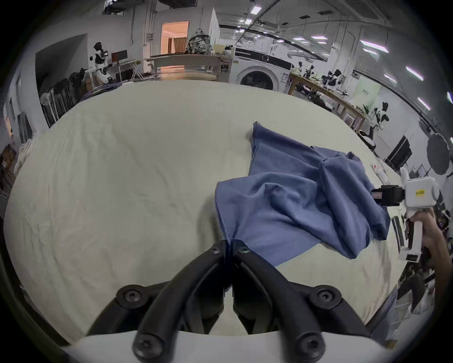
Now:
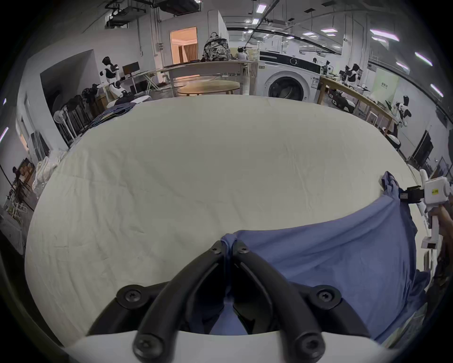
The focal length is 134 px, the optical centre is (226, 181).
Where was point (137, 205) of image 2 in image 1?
[115, 129]
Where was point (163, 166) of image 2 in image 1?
[138, 112]
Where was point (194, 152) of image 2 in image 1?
[160, 106]
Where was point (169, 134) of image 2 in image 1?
[146, 99]
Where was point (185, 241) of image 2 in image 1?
[140, 140]
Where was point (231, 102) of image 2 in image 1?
[198, 84]
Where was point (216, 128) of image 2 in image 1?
[180, 96]
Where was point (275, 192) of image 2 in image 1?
[206, 122]
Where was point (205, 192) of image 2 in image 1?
[160, 121]
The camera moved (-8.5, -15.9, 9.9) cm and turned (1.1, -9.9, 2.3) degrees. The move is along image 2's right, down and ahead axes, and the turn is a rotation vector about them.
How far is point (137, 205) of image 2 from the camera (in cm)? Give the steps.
In image 1: (115, 129)
Lens distortion: too large to triangulate
Depth by eye ≈ 20.0 cm
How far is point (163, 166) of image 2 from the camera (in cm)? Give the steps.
In image 1: (138, 112)
Lens distortion: too large to triangulate
Depth by eye ≈ 25.9 cm
